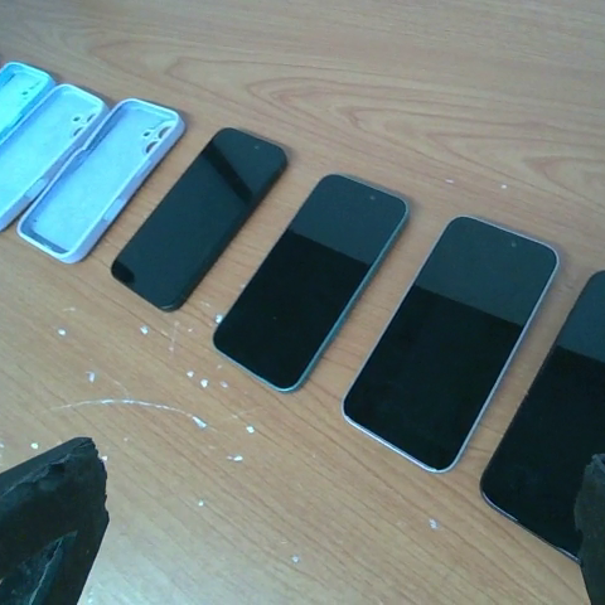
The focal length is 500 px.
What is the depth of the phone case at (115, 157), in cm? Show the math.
Real size ≈ 15.3 cm
Opposite edges: (42, 250), (157, 106)
Size in the image = √((157 - 42)² + (250 - 106)²) = 184 px
Depth = focal length · real size / size in the image = 500 · 15.3 / 184 = 41.6 cm
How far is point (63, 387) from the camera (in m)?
0.34
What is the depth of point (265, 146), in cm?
37.0
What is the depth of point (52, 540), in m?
0.08
